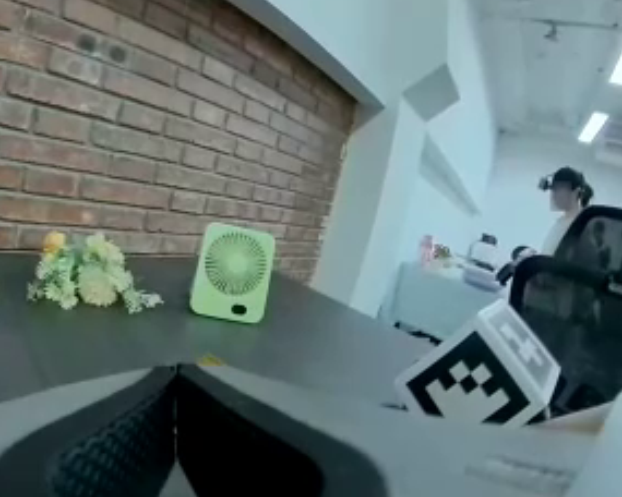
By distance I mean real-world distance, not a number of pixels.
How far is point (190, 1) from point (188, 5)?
0.01m

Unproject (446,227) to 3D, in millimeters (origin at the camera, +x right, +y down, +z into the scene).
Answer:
(1460, -199, 3716)

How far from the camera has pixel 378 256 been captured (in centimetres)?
153.4

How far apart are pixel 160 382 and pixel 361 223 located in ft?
4.44

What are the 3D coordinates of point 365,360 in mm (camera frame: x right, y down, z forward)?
(101, 196, 604)

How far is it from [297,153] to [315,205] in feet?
0.88

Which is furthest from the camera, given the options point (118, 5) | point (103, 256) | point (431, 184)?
point (431, 184)

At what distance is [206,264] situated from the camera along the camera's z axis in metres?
0.56

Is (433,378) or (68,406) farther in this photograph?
(433,378)

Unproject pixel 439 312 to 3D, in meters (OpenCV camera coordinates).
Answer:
(0.740, 0.367, 1.985)

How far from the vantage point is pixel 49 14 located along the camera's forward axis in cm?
37.0

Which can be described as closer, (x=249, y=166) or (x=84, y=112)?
(x=84, y=112)

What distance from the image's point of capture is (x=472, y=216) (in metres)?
5.19

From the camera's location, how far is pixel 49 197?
490 millimetres

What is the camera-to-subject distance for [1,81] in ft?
1.13

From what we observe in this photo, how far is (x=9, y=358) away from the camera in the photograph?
247 millimetres

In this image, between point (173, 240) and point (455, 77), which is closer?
point (173, 240)

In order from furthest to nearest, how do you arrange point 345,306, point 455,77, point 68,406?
point 455,77, point 345,306, point 68,406

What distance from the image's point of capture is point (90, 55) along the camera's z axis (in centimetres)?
46.7

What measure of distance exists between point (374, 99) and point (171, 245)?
3.140 ft

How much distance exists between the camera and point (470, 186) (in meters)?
3.71

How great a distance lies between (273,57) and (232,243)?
659 mm

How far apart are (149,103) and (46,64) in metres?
0.24
